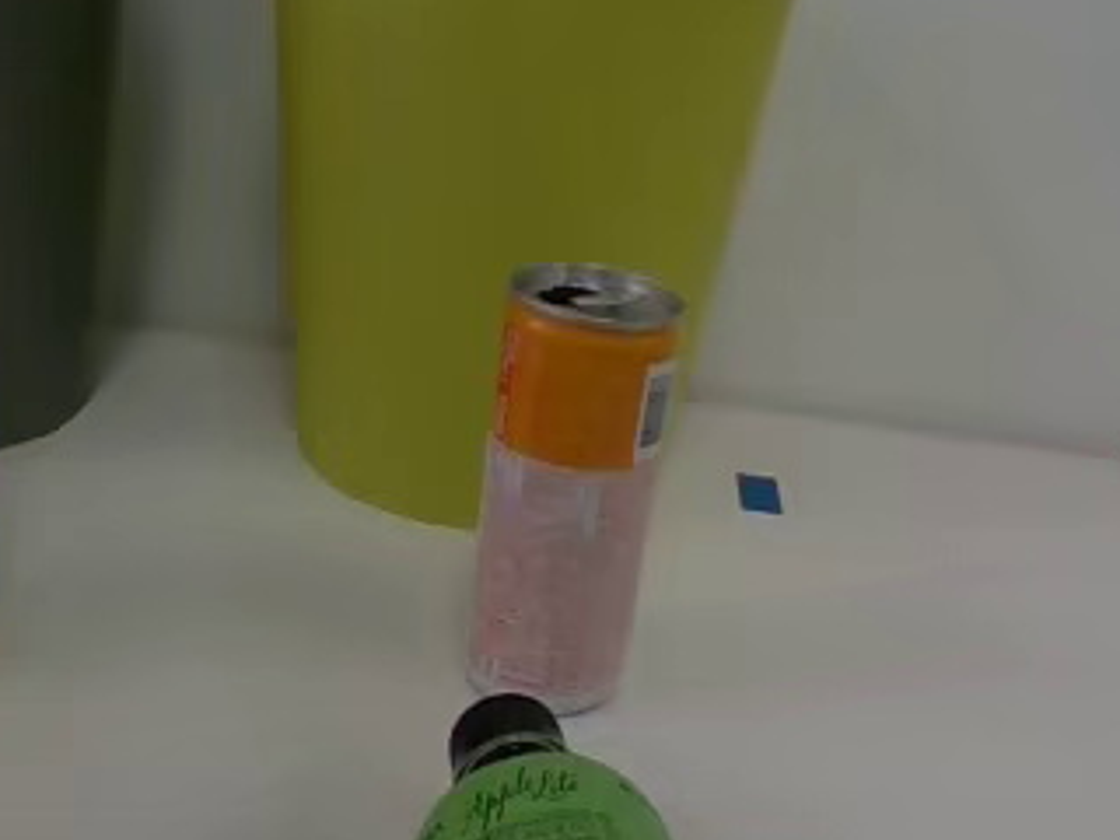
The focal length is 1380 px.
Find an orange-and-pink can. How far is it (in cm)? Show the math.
Pixel: (586, 383)
Endpoints: (487, 476), (650, 500)
Span in pixels = sqrt((650 - 487)^2 + (500 - 476)^2) = 165 px
Physical span: about 4.9 cm
Distance from the camera = focal length * physical span / span in pixels = 1380 * 4.9 / 165 = 41.0 cm
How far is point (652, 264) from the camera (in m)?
0.514
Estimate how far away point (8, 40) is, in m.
0.459
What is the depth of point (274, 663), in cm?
43.9
